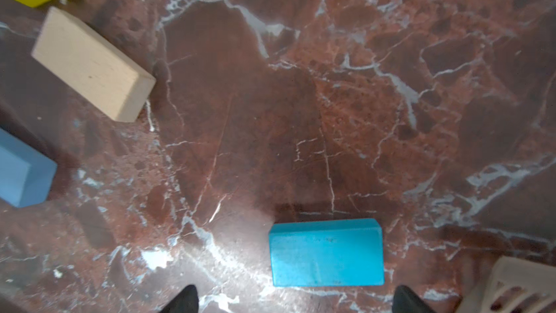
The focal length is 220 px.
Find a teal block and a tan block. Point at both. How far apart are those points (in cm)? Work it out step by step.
Teal block: pixel (326, 253), depth ≈ 12.1 cm
Tan block: pixel (90, 65), depth ≈ 12.2 cm
Difference across the image ≈ 16.0 cm
Depth difference = 12.2 − 12.1 = 0.1 cm
Total distance = √(difference across the image² + depth difference²) = √(16.0² + 0.1²) = 16.0 cm
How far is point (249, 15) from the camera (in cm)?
12.3
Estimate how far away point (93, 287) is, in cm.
15.6
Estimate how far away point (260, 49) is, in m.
0.125
